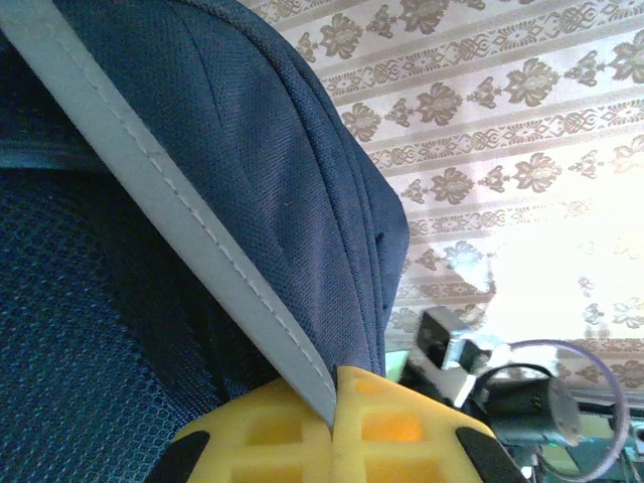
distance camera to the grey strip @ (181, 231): 6 centimeters.
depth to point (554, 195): 64 centimeters.
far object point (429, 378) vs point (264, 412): Point (429, 378).
